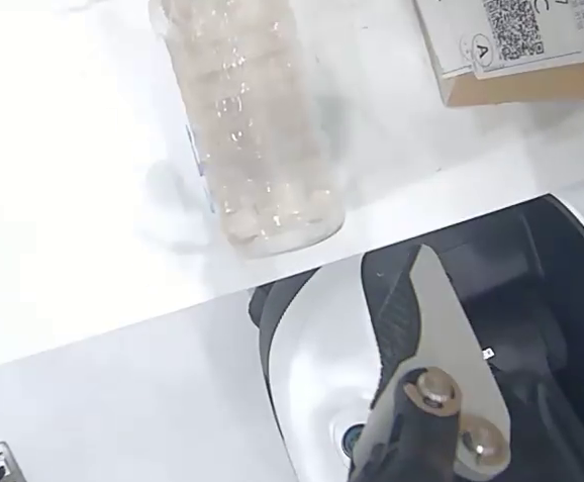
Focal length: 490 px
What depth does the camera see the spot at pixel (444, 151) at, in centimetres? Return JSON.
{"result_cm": 30.2}
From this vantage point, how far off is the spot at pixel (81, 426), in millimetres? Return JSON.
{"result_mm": 950}
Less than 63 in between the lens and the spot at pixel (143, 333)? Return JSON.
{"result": true}
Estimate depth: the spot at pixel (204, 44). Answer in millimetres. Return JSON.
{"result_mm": 210}
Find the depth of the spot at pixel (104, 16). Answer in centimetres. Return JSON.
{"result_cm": 24.5}
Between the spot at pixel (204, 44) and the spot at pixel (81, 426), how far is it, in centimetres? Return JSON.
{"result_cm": 96.8}
